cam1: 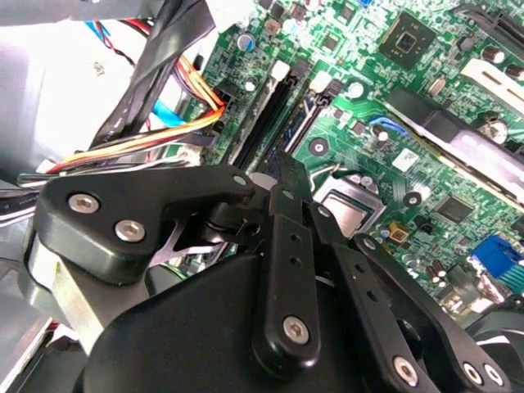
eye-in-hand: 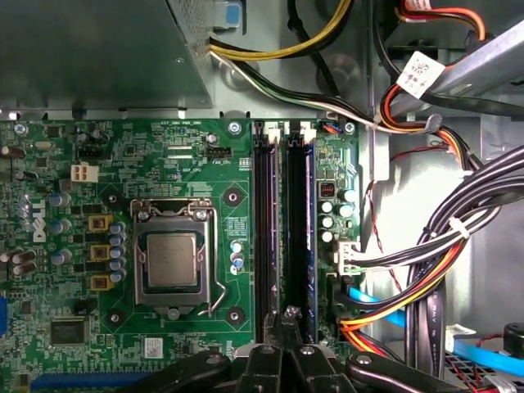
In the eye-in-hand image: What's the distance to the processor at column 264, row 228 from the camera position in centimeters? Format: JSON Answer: {"value_cm": 20.2}
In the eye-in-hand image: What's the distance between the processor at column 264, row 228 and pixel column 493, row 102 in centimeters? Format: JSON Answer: {"value_cm": 13.2}
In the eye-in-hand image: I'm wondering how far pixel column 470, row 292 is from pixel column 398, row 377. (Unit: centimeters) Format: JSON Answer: {"value_cm": 17.4}
